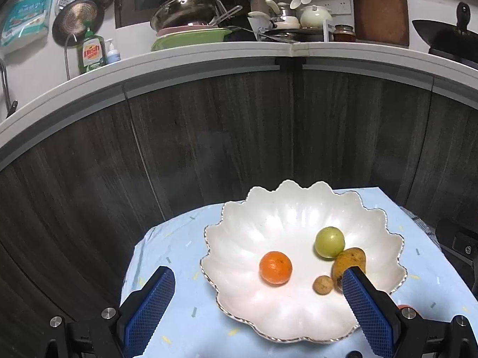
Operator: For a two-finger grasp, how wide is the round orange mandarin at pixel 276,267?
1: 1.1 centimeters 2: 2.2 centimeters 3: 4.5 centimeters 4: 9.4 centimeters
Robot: 3
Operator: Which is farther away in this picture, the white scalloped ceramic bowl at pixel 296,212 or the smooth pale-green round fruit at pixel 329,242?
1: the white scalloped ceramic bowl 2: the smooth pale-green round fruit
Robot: 1
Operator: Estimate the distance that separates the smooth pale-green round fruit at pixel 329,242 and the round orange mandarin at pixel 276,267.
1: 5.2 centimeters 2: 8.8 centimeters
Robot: 2
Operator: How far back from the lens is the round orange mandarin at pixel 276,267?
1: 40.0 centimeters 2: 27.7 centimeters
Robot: 2
